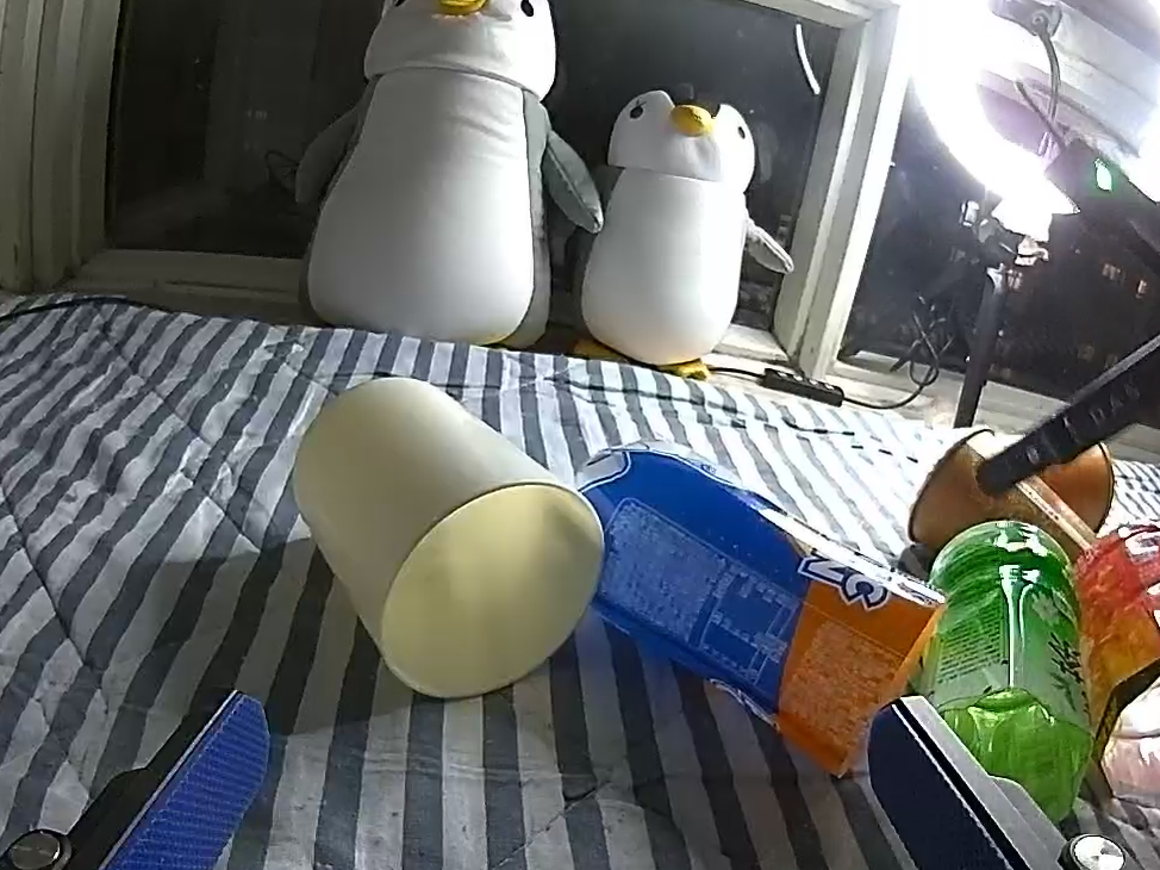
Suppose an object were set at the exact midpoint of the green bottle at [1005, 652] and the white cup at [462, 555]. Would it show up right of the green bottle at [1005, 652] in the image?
no
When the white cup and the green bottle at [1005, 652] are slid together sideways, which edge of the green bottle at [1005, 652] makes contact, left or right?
left
